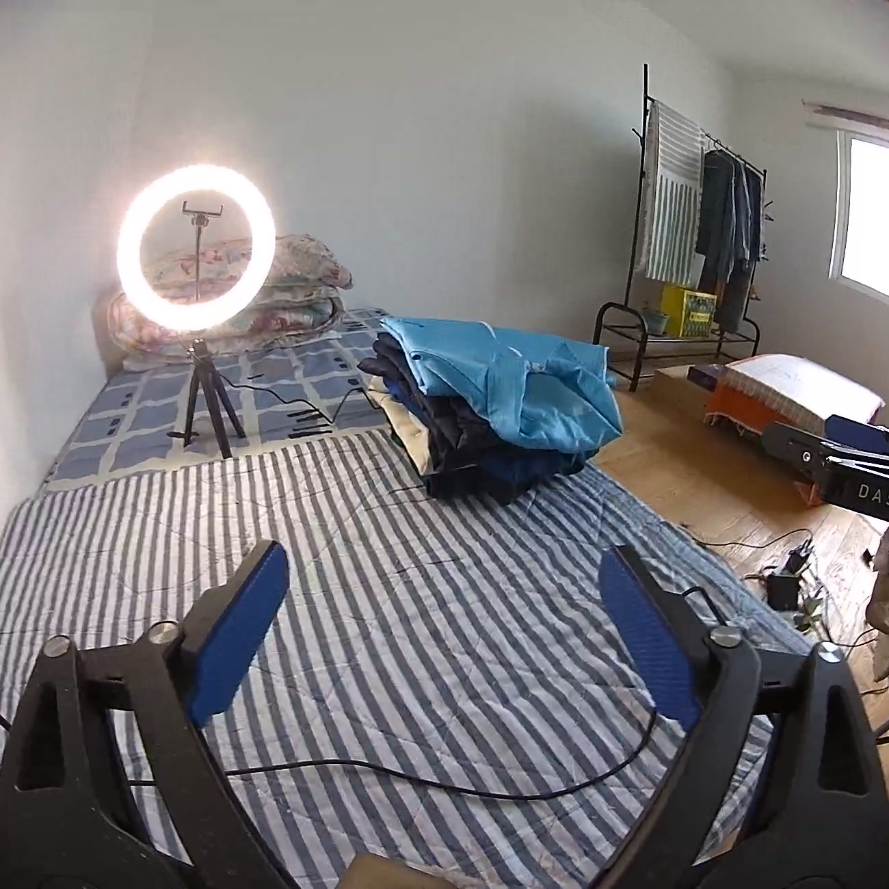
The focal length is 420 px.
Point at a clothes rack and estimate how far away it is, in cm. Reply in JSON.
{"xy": [629, 334], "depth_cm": 204.1}
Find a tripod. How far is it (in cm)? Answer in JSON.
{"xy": [204, 375], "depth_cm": 63.9}
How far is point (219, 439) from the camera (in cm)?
67.1
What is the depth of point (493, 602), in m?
0.453
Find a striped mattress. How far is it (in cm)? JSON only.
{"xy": [446, 643], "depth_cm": 40.4}
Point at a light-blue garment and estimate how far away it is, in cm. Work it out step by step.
Location: (541, 390)
Endpoints: (410, 368), (617, 405)
Apparent size = √((617 − 410)² + (405 − 368)²) = 210 px
Actual size ≈ 27.6 cm
Distance from the camera = focal length × actual size / apparent size = 420 × 27.6 / 210 = 55.2 cm
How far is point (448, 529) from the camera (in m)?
0.561
